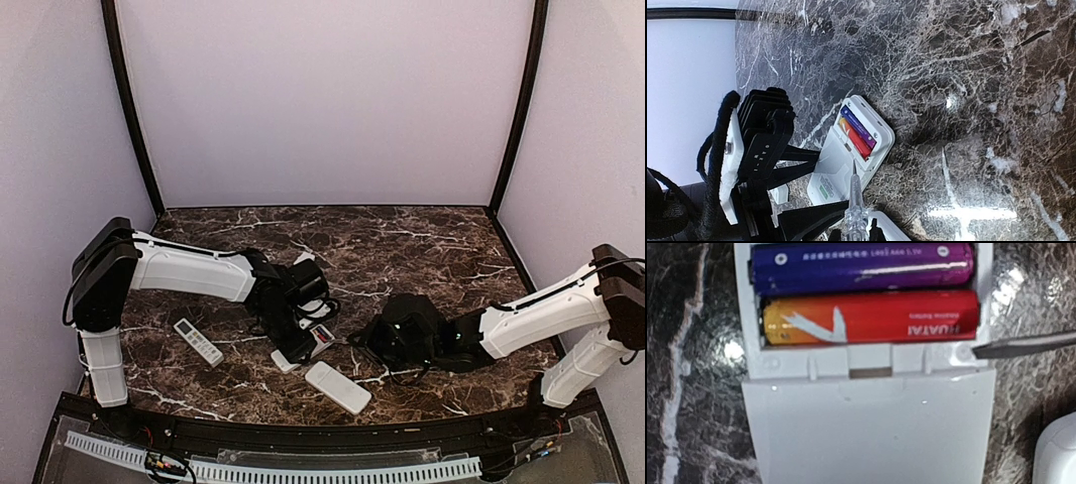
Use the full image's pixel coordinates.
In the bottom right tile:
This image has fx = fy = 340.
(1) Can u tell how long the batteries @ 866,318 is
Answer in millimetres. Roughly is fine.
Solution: 43 millimetres end to end.
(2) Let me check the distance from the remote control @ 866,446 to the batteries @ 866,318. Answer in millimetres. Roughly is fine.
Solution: About 29 millimetres apart.
